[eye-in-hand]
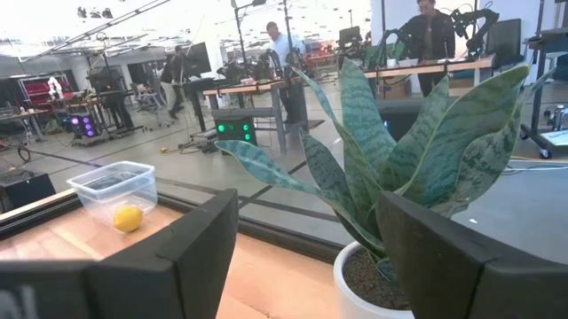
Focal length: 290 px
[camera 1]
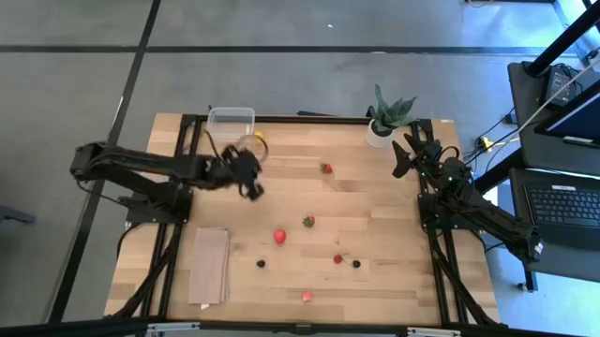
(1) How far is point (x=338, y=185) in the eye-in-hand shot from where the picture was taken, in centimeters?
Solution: 23.4 cm
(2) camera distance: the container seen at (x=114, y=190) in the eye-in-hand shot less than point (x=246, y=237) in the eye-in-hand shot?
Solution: no
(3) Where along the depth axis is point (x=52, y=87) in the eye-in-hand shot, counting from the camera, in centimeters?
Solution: 442.9 cm
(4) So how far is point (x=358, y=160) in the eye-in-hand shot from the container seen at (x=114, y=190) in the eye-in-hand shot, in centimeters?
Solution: 53.7 cm
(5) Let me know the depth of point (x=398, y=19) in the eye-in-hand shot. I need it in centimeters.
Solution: 338.0 cm
